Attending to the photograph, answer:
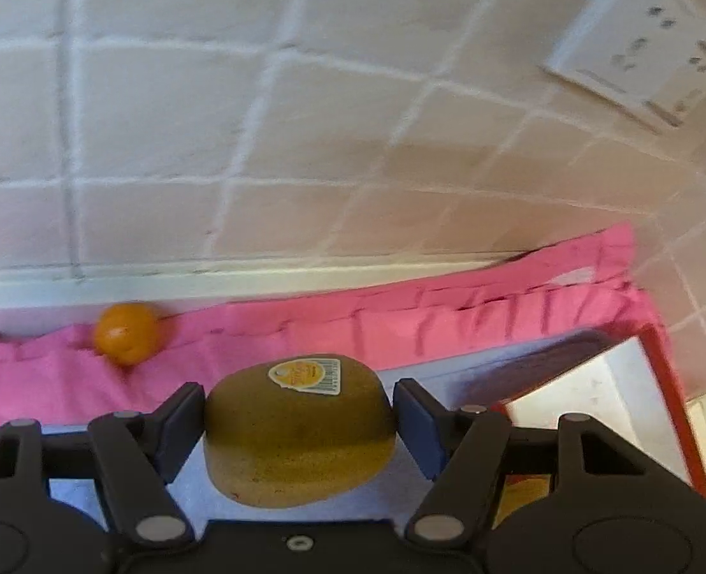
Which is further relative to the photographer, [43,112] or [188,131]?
[188,131]

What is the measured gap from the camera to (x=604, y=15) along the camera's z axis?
17.9cm

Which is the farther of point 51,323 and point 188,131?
point 51,323

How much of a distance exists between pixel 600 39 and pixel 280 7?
6.41 inches

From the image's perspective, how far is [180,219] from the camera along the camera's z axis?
233mm

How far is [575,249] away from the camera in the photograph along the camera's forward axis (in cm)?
43.0

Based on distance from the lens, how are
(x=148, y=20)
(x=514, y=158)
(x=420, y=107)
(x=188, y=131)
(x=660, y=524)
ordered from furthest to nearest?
(x=514, y=158), (x=420, y=107), (x=188, y=131), (x=148, y=20), (x=660, y=524)

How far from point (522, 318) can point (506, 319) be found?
0.022 meters

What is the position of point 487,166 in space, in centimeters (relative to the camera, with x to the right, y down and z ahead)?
(8.4, -7.4, 27.7)

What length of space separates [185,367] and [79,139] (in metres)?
0.150

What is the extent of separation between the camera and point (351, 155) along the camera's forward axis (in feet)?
0.765

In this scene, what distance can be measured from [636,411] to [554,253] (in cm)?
18.0

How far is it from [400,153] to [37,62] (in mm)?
179

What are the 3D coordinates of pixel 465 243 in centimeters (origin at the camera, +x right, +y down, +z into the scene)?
(8.8, -3.3, 35.8)

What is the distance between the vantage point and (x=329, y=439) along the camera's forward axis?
0.398 feet

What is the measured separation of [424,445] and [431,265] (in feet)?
0.887

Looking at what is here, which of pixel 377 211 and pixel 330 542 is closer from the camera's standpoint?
pixel 330 542

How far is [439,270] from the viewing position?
1.223 feet

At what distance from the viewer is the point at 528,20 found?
7.10 inches

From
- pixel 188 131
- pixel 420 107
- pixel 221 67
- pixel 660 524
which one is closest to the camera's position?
pixel 660 524

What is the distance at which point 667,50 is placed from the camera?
20.7 centimetres

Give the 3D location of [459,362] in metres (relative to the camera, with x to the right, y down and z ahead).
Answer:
(0.082, 0.058, 0.352)

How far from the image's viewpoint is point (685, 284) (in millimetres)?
401
